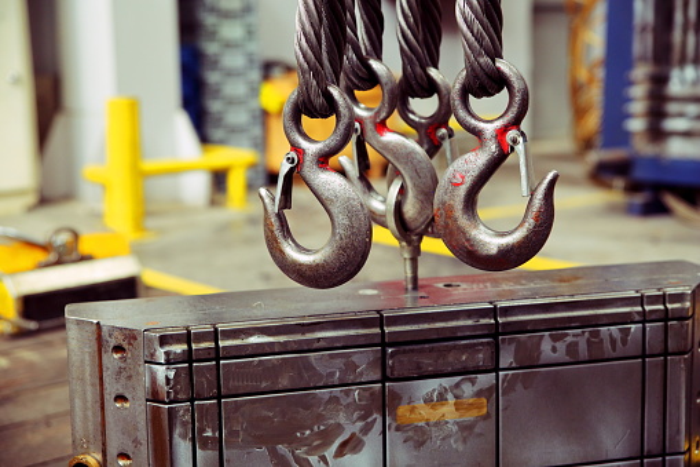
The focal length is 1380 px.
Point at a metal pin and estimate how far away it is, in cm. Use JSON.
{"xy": [403, 237], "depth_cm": 165.5}
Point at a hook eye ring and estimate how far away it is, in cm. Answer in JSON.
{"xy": [506, 116], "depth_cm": 146.3}
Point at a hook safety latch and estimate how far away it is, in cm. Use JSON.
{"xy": [524, 160], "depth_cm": 147.0}
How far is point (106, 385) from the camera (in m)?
1.557
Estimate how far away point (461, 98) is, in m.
1.477
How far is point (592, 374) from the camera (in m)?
1.629
